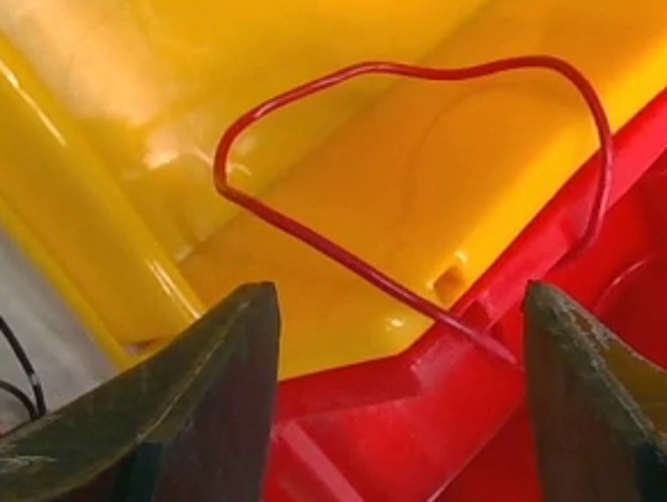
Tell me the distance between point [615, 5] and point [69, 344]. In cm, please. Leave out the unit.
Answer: 16
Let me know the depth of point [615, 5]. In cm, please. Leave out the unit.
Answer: 22
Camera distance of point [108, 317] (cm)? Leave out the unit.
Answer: 19
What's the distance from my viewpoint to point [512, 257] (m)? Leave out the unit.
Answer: 0.18
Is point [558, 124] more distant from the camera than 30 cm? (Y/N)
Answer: N
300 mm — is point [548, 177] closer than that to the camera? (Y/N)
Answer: Y
